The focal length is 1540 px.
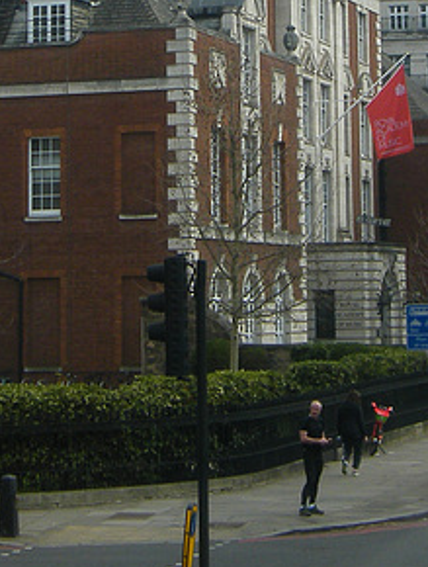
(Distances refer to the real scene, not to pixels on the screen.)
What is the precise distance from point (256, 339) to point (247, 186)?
5570 mm

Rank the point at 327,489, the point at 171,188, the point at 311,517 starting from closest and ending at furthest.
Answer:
1. the point at 311,517
2. the point at 327,489
3. the point at 171,188

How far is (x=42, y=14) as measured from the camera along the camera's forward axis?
45218mm

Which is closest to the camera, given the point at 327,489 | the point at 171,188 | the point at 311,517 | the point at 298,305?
the point at 311,517

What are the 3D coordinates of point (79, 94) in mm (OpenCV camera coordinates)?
(-3866, -5406, 43969)

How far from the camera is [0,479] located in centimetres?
2301

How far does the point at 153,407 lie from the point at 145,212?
17.6m

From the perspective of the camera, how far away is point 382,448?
37685 millimetres

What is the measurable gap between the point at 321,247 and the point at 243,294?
636 inches

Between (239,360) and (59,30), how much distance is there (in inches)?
433

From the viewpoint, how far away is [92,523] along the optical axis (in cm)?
2372

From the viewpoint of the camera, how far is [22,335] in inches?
1736

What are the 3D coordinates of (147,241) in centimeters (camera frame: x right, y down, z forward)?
(-189, -120, 4377)

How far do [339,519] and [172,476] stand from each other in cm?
409

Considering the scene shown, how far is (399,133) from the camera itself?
165 ft

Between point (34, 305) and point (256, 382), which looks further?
point (34, 305)

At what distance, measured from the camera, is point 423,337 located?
1192 inches

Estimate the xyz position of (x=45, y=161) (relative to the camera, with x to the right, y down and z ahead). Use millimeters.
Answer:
(-4867, -3536, 44468)

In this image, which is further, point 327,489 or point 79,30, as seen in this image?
point 79,30

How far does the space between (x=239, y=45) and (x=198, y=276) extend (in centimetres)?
2971

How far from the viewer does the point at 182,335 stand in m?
17.0

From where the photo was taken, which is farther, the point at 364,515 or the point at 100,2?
the point at 100,2

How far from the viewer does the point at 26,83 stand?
146 ft
